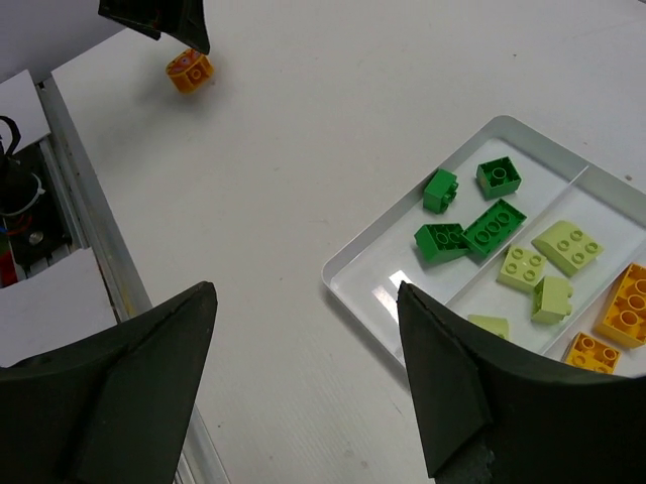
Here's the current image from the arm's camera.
Looking at the spot at <323, 78> and the spot at <471, 130>, the camera sits closer to the spot at <471, 130>.
Looking at the spot at <471, 307> and the spot at <95, 79>, the one further back is the spot at <95, 79>.
The distance between the camera and the spot at <133, 147> comes out to 0.551 metres.
In camera coordinates, the spot at <538, 307> has a depth of 0.341 metres.
The spot at <237, 95> lies at roughly 0.556 metres from the camera.
The estimated distance from the spot at <471, 307> to the spot at <323, 78> is 0.361 metres.
